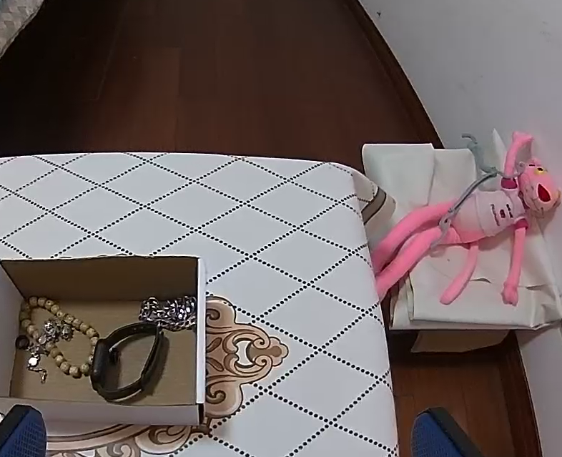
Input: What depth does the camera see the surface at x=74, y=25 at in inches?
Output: 59.6 inches
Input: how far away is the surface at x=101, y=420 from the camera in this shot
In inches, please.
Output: 12.1 inches
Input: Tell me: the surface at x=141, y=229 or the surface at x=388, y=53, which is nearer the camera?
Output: The surface at x=141, y=229
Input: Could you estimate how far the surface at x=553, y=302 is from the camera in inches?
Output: 28.4 inches
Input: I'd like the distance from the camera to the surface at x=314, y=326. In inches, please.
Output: 15.8 inches
